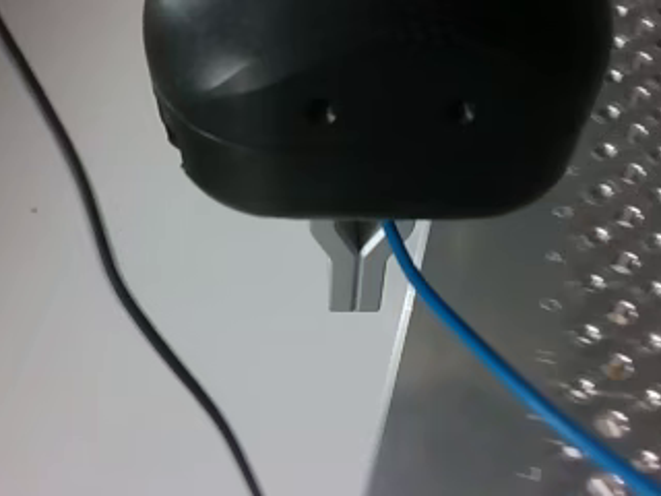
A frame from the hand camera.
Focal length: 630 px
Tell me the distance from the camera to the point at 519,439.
It's about 0.209 meters away.
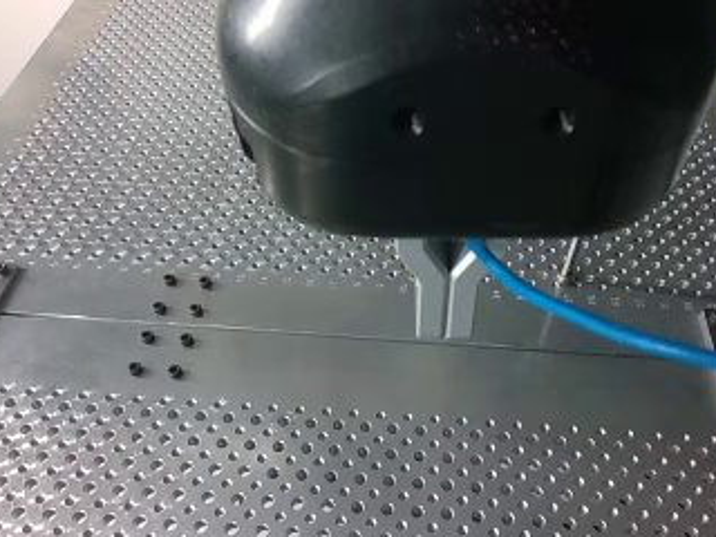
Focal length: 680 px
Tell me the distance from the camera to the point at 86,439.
It's about 0.488 meters away.
